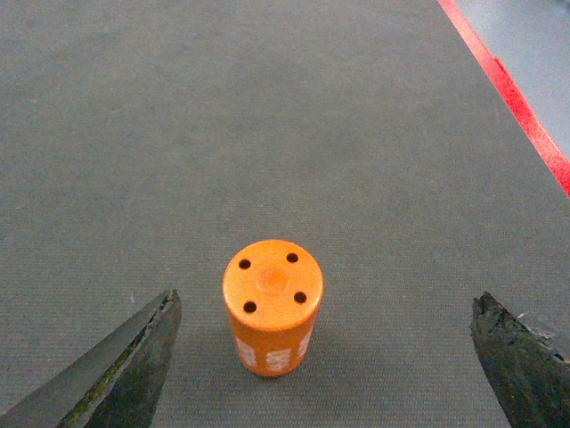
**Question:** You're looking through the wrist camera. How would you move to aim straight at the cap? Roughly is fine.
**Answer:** 2 cm to the left; 3 cm down

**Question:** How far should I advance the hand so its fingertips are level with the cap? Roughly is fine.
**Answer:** 3 cm

